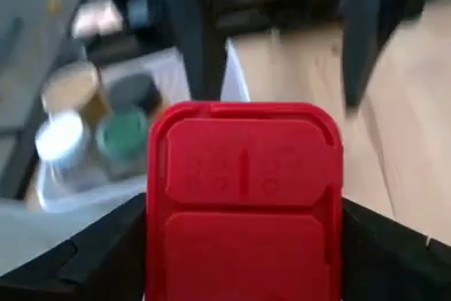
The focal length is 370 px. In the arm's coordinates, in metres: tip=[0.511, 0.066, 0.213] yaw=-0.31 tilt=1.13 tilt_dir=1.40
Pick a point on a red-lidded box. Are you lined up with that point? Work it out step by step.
Red-lidded box: at (245, 224)
Spot straight below the gripper: (239, 212)
Gap right in the picture ≈ 0.005 m
Gap up in the picture ≈ -0.015 m
Picture right, in the arm's axes = (cos(yaw), sin(yaw)) = (cos(-0.31), sin(-0.31)) = (0.952, -0.305)
Picture up, in the arm's axes = (-sin(yaw), cos(yaw)) = (0.305, 0.952)
Move = gap right · picture right + gap up · picture up = 0.005 · (0.952, -0.305) + (-0.015) · (0.305, 0.952) = (0.000, -0.016) m
New position = tip + move = (0.511, 0.066) + (0.000, -0.016) = (0.511, 0.050) m
Length of the move = √(0.000² + (-0.016)²) = 0.016 m
Lined up (within 0.02 m)? 0.016 < 0.02, so yes
